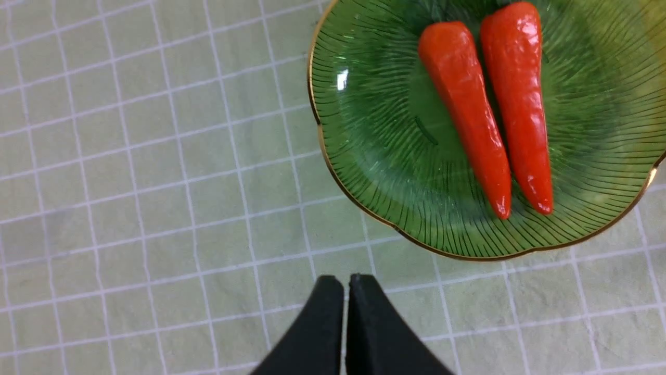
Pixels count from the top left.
Which would the camera see as farther away: the carrots near (468,114) or the spot at (299,358)? Answer in a sentence.
My answer is the carrots near (468,114).
Camera-to-green plate near (374,130) range? Answer in a sentence.
I'd estimate 36.5 centimeters.
For this photo, is the spot at (432,304) or the spot at (411,343) closer to the camera? Answer in a sentence.
Pretty sure it's the spot at (411,343).
